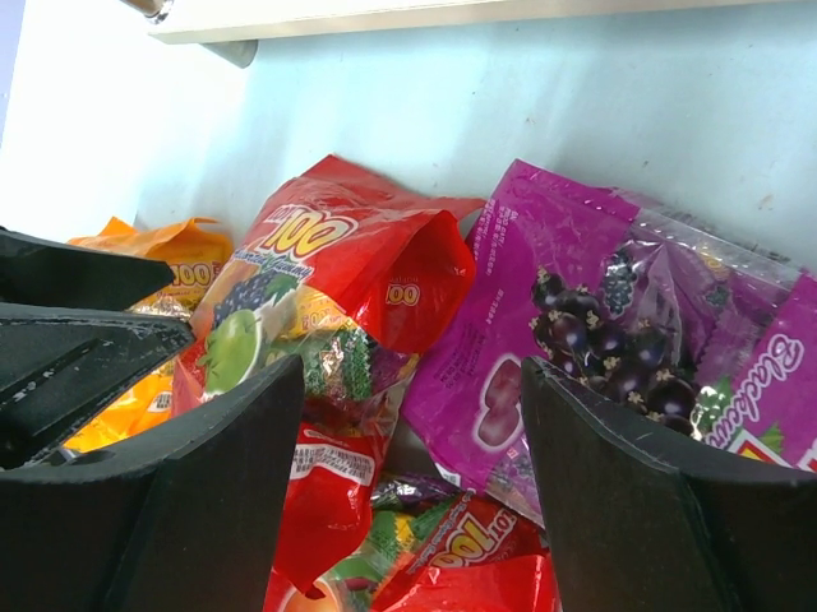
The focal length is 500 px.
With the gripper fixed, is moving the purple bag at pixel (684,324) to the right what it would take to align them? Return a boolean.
false

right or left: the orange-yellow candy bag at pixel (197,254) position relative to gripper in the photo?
left

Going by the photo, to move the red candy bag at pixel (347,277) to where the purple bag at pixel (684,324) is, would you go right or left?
right

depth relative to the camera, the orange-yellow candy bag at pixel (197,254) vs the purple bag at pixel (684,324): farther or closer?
farther

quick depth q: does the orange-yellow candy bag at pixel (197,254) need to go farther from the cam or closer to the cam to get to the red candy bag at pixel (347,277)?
closer

